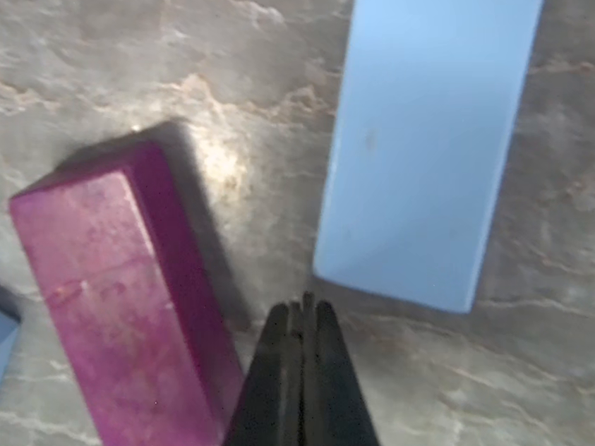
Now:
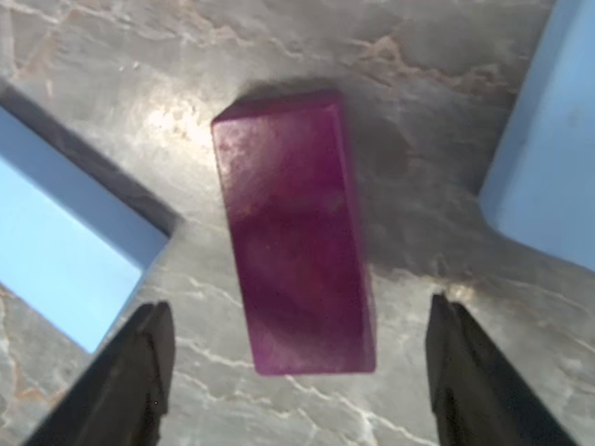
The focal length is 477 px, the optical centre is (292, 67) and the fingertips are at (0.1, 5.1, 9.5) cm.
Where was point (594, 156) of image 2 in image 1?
[401, 178]
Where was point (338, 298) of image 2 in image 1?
[171, 371]
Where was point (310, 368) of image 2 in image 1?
out of view
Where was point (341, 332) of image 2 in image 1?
[184, 407]
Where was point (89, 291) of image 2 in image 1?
out of view
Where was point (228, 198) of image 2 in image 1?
[41, 281]
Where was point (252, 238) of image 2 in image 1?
[73, 319]
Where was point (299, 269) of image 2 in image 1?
[127, 347]
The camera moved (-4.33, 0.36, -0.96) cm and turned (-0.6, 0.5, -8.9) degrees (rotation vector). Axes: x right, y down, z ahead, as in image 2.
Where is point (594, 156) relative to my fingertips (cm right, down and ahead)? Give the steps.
Same point in image 1: (401, 178)
Lens distortion: small
Without the rotation = (401, 178) rotated by (0.6, -0.5, 8.9) degrees = (378, 188)
Disparity in x = 378 - 594 = -216 px
Pixels from centre = 378 - 292 = 86 px
Depth = (focal length * move right - pixels from centre * move ahead) / disparity = (477 * (-4.33) - 86 * (-0.96)) / (-216) = (-2065.41 - (-82.56)) / (-216) = -1982.85 / (-216) = 9.2 cm
Right of the camera = (x - centre x) * depth / focal length = (594 - 292) * 9.2 / 477 = 5.8 cm
Down from the camera = (y - centre y) * depth / focal length = (156 - 67) * 9.2 / 477 = 1.7 cm
From the fingertips = (right, down, depth) - fingertips = (5.8, 1.7, 9.2) - (0.1, 5.1, 9.5) = (5.7, -3.4, -0.3) cm
Between the fingers? no
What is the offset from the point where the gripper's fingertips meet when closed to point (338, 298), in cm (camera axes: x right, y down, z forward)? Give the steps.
Same point in image 1: (171, 371)
Lens distortion: small
Without the rotation = (171, 371) rotated by (0.6, -0.5, 8.9) degrees = (122, 342)
Disparity in x = 122 - 338 = -216 px
Pixels from centre = 122 - 292 = -170 px
Depth = (focal length * move right - pixels from centre * move ahead) / disparity = (477 * (-4.33) - (-170) * (-0.96)) / (-216) = (-2065.41 - 163.2) / (-216) = -2228.61 / (-216) = 10.3 cm
Right of the camera ≈ 1.0 cm
Down from the camera ≈ 4.7 cm
From the fingertips = (right, down, depth) - fingertips = (1.0, 4.7, 10.3) - (0.1, 5.1, 9.5) = (0.9, -0.4, 0.8) cm
Between the fingers? maybe
